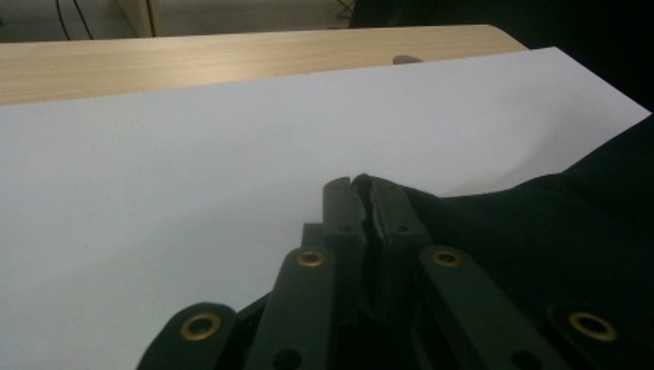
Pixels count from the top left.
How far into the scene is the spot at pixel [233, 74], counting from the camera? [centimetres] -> Roughly 29.1 centimetres
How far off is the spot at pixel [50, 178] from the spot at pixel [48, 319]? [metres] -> Roughly 0.074 metres
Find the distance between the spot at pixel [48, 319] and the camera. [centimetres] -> Roughly 13.1 centimetres
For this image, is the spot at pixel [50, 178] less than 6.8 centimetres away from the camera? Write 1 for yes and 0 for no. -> 0
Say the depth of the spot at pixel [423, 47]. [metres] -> Roughly 0.417 metres
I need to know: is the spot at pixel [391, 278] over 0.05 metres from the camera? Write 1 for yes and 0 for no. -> 1
